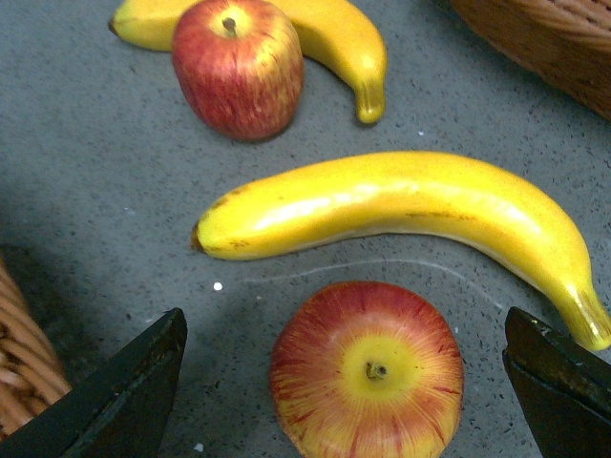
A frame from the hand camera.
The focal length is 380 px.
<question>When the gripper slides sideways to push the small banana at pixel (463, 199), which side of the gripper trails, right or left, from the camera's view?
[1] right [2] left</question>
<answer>[2] left</answer>
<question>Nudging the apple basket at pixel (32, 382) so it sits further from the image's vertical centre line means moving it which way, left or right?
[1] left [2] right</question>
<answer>[1] left</answer>
